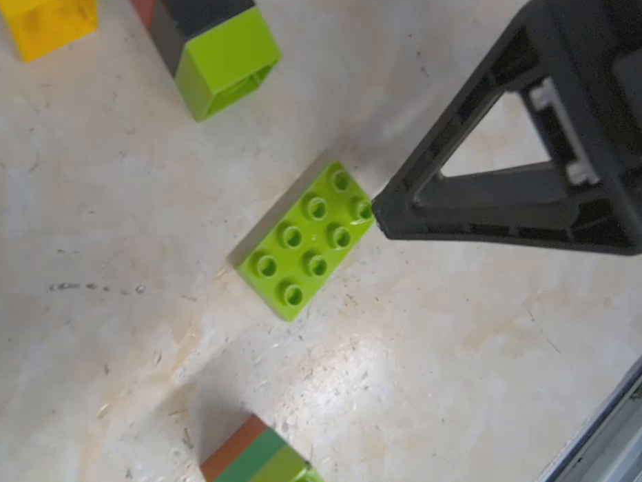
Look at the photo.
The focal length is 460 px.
Of the surface at (632, 112) and the surface at (290, 56), is the latter farther from the camera?
Yes
Which is the more faraway one, the surface at (238, 306) or the surface at (399, 400)?
The surface at (399, 400) is the more distant one.
Check if the surface at (9, 398) is closer to camera than the surface at (397, 369).
Yes
Not the pixel distance, the real one: how far is the surface at (399, 400) from the surface at (122, 23)? Roughly is fine.
My estimate is 194 mm.
Looking at this photo, what's the depth of the surface at (122, 23)? Roughly is fine.
The camera is 176 mm from the surface at (122, 23).
